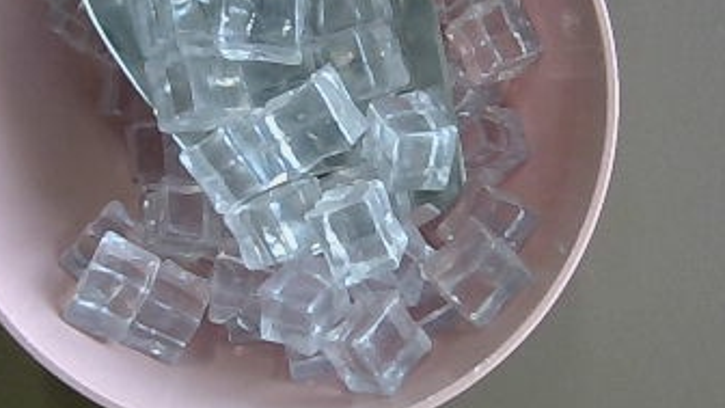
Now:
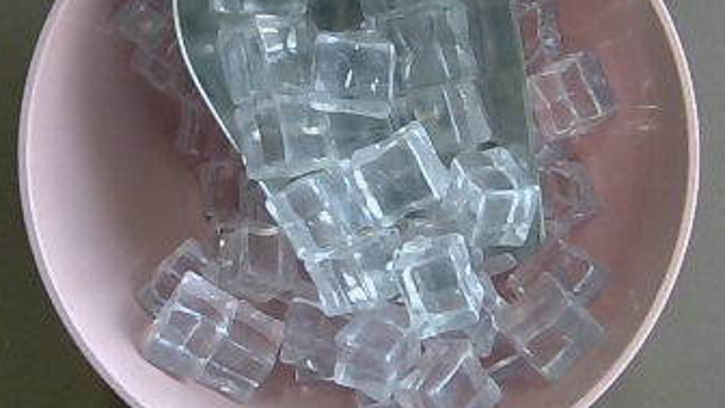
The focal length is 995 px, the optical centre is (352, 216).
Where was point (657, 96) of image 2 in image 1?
[579, 35]
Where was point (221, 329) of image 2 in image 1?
[144, 289]
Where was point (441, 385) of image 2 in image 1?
[366, 335]
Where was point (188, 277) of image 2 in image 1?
[108, 237]
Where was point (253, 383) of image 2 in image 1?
[180, 343]
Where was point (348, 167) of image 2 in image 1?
[260, 115]
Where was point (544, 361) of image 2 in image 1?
[474, 308]
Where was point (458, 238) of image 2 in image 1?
[377, 184]
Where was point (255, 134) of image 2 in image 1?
[166, 87]
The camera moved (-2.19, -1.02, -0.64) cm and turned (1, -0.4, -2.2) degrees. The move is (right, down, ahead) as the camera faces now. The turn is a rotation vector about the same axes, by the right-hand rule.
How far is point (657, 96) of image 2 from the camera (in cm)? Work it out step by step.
Same point in image 1: (579, 35)
Lens distortion: small
Corrected for the turn = (579, 35) rotated by (-1, 0.4, 2.2) degrees = (592, 62)
Parallax in x = 592 - 657 = -65 px
Pixels from centre = 592 - 352 = 240 px
Depth = (focal length · move right - pixels from centre · move ahead) / parallax = (995 · (-2.19) - 240 · (-0.64)) / (-65) = (-2179.05 - (-153.6)) / (-65) = -2025.45 / (-65) = 31.2 cm
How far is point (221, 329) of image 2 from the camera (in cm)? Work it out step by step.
Same point in image 1: (144, 289)
Lens distortion: small
Corrected for the turn = (144, 289) rotated by (-1, 0.4, 2.2) degrees = (148, 298)
Parallax in x = 148 - 221 = -73 px
Pixels from centre = 148 - 352 = -204 px
Depth = (focal length · move right - pixels from centre · move ahead) / parallax = (995 · (-2.19) - (-204) · (-0.64)) / (-73) = (-2179.05 - 130.56) / (-73) = -2309.61 / (-73) = 31.6 cm
